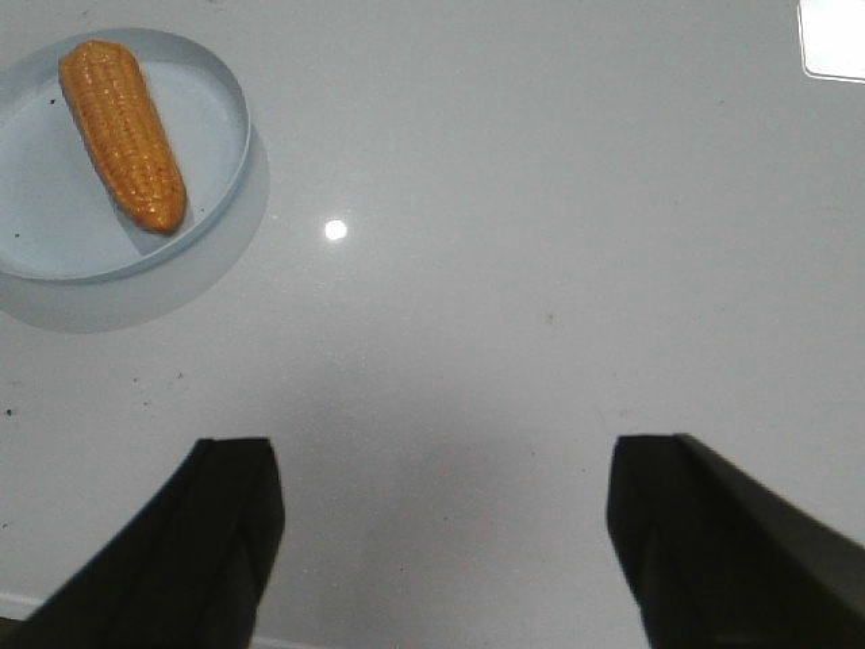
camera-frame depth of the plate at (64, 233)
around 39.4 cm

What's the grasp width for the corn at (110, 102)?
around 4.2 cm

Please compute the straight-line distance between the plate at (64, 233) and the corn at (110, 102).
around 8.1 cm

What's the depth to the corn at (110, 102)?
around 38.3 cm

